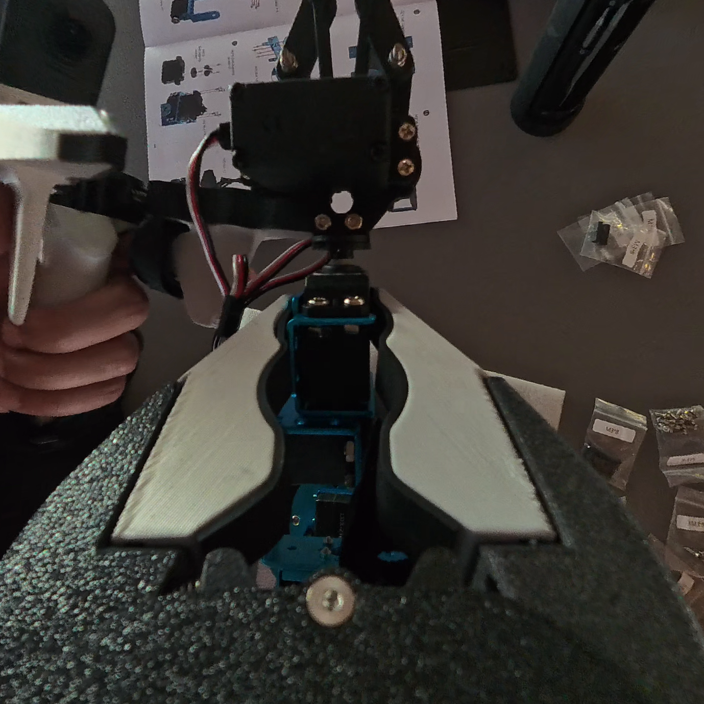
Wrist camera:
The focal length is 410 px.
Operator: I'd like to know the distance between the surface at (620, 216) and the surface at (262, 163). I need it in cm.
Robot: The Euclidean distance from the surface at (620, 216) to the surface at (262, 163) measures 35.0 centimeters.
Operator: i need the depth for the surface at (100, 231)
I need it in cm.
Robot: Along the camera's viewing axis, the surface at (100, 231) is 17.4 centimeters out.
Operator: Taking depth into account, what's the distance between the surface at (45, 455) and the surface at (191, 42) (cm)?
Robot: Measured in 3D, the distance from the surface at (45, 455) to the surface at (191, 42) is 39.6 centimeters.
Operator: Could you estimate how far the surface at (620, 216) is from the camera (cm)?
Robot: In this image, the depth of the surface at (620, 216) is roughly 34.8 centimeters.
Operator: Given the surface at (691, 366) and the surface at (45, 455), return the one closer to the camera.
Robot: Between the surface at (691, 366) and the surface at (45, 455), the lens is nearest to the surface at (45, 455).
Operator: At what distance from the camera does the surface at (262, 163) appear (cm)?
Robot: The surface at (262, 163) lies at roughly 10.7 centimeters from the camera.
